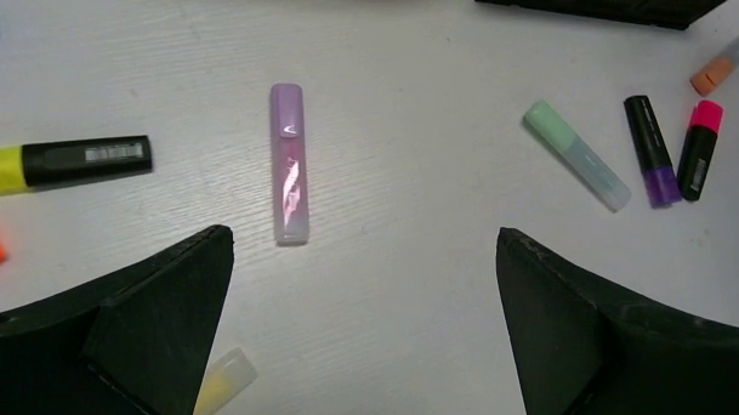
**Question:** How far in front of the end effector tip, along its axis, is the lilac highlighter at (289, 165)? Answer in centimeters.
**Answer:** 14.1 centimeters

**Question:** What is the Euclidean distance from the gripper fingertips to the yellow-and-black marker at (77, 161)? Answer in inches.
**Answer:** 9.4 inches

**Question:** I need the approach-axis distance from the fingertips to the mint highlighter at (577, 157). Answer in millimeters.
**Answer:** 195 millimeters

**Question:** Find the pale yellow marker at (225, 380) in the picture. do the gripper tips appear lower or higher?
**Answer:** higher

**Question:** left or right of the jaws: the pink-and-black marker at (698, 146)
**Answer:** right

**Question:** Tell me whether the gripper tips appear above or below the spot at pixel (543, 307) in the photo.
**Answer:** above

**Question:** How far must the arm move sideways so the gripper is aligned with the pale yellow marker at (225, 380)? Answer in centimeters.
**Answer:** left 9.1 centimeters

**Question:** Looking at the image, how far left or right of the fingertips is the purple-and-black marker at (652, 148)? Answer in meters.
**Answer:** right 0.254 meters

